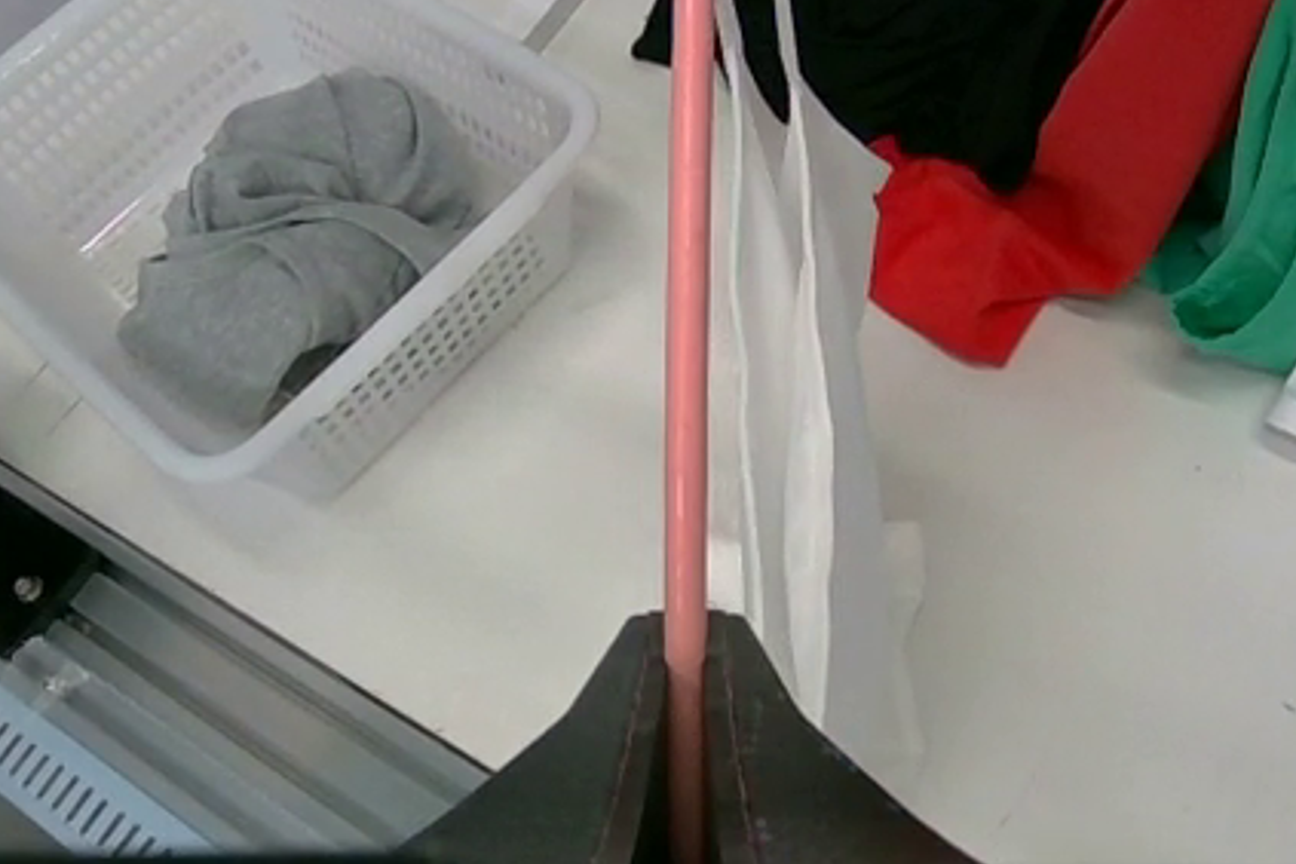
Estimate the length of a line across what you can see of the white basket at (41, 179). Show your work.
Physical size ≈ 26.2 cm
Edges: (66, 374), (436, 4)
Size in the image = √((436 - 66)² + (374 - 4)²) = 523 px
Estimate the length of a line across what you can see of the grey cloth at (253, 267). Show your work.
Physical size ≈ 20.6 cm
Edges: (153, 368), (426, 95)
Size in the image = √((426 - 153)² + (368 - 95)²) = 386 px
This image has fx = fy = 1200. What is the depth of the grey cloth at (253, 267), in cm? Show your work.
Depth = focal length · physical size / size in the image = 1200 · 20.6 / 386 = 64.0 cm
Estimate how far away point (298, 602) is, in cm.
59.0
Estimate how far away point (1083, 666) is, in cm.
50.3
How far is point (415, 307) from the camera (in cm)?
52.6
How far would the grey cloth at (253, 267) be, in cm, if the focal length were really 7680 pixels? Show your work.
Depth = focal length · physical size / size in the image = 7680 · 20.6 / 386 = 409.9 cm
